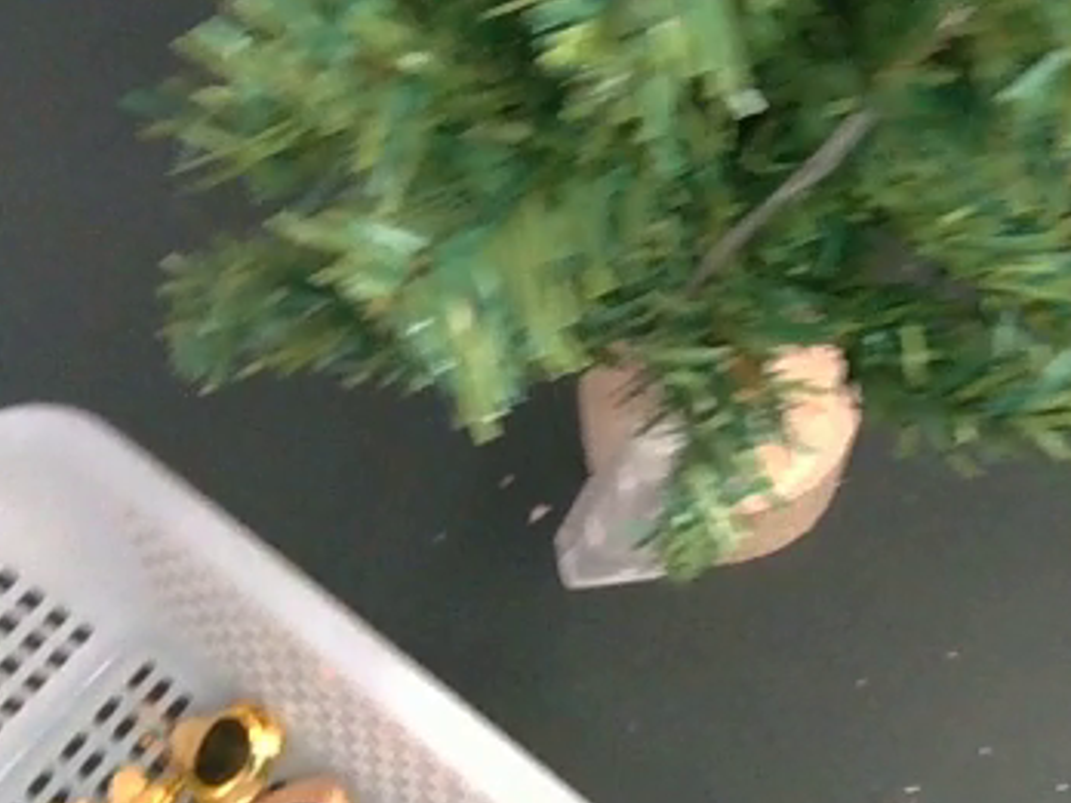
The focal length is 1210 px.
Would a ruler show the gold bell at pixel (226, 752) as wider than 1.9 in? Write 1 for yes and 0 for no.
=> 0
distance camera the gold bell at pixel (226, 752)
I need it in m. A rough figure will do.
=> Approximately 0.40 m
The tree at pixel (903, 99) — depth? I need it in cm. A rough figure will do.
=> Approximately 20 cm
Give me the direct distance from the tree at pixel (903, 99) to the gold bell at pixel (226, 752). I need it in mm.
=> Approximately 307 mm
